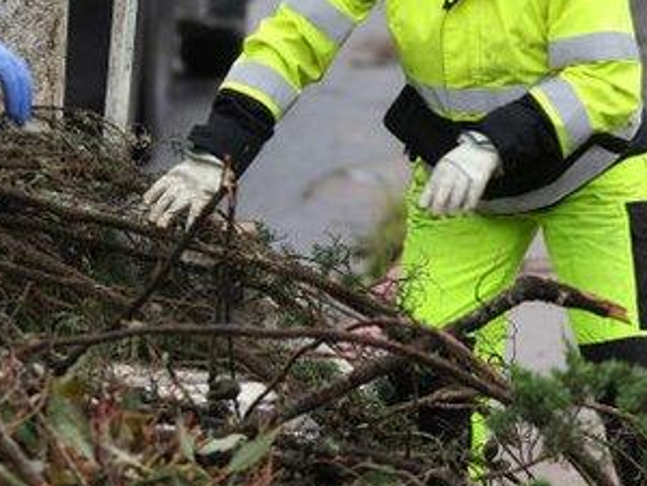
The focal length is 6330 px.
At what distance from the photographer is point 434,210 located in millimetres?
11350

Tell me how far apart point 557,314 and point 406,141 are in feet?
22.4

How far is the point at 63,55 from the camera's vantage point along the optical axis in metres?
13.0

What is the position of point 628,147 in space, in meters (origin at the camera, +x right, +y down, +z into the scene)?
(0.58, -0.18, 12.10)

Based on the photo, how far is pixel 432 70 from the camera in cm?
1205

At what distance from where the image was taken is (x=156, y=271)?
10.7 m

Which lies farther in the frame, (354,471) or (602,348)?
(602,348)

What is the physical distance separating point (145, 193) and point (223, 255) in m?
0.76

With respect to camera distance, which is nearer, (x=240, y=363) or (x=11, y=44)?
(x=240, y=363)

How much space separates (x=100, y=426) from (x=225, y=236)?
2.12 meters

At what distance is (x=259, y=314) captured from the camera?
11.4m

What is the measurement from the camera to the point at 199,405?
33.2ft

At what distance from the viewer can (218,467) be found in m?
9.36

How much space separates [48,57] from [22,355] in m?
3.38

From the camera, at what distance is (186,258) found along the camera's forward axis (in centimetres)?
1136

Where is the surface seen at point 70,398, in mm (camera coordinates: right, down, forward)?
(-374, 229, 9365)

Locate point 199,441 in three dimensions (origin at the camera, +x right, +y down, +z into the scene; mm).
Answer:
(-184, 294, 9394)

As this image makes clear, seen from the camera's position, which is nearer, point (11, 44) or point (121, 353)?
point (121, 353)

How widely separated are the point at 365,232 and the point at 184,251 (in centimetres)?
1190

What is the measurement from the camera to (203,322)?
36.6 ft

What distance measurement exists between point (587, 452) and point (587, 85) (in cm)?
207
